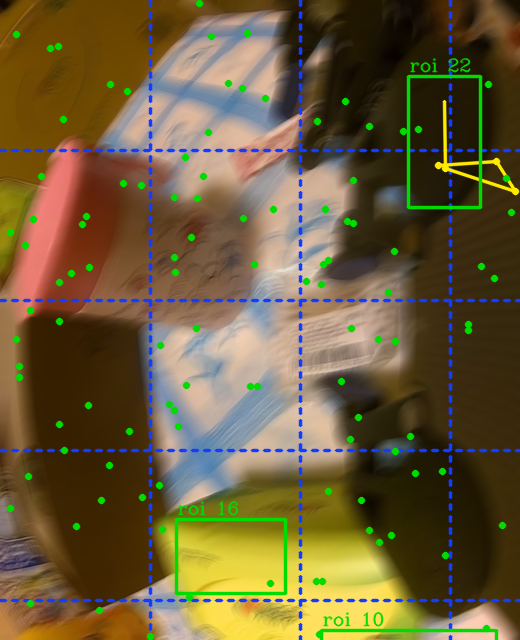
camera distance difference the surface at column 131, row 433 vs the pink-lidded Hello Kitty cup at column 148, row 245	0.093 meters
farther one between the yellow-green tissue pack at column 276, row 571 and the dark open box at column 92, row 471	the dark open box
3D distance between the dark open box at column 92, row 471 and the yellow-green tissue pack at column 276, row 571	0.163 meters
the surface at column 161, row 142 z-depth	0.289 meters
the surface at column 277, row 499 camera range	0.141 meters
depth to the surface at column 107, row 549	0.166 meters
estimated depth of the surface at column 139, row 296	0.143 meters
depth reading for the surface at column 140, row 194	0.129 meters
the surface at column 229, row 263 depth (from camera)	0.178 meters
